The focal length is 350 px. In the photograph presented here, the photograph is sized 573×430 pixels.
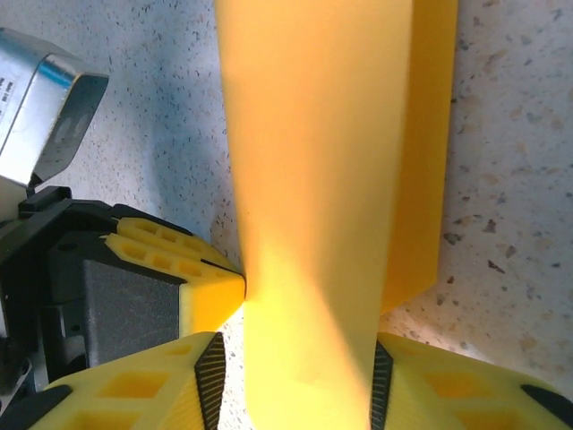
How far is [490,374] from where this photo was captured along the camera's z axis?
6.5 cm

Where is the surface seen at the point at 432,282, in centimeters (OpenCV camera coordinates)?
(4.0, 1.8, 9.6)

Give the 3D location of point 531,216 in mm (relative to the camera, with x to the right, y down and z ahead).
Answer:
(54, -1, 77)

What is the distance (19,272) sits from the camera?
11.3 centimetres

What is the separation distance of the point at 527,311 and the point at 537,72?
0.05 m

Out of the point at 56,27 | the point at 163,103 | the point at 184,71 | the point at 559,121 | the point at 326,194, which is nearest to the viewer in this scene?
the point at 559,121

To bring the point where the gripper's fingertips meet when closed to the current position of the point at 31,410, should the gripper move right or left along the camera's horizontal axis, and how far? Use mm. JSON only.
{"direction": "left", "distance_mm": 43}

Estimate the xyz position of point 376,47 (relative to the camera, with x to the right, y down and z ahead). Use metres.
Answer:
(0.022, -0.042, 0.085)

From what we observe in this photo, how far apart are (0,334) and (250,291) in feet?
0.29

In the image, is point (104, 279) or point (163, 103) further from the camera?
point (163, 103)

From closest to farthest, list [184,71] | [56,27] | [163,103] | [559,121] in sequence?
[559,121], [184,71], [163,103], [56,27]

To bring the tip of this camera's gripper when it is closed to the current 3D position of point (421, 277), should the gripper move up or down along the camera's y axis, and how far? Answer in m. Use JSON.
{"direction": "up", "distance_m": 0.019}

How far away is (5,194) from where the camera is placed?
13.9 centimetres

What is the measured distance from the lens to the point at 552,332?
0.08m

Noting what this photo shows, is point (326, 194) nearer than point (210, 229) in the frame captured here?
Yes

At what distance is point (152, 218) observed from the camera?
0.17 meters

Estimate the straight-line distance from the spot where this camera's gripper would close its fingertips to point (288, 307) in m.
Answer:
0.04

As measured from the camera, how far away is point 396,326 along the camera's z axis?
0.361ft

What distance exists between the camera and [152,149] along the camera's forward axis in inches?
8.18

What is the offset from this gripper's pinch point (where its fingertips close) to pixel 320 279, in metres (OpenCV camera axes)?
(0.010, -0.014, 0.027)

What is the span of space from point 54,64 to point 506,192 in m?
0.13

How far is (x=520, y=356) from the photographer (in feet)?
0.28

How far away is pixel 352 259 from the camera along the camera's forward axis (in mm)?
106

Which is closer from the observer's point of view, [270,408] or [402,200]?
[402,200]

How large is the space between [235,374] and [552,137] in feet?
0.59

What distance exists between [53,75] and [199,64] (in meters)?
0.07
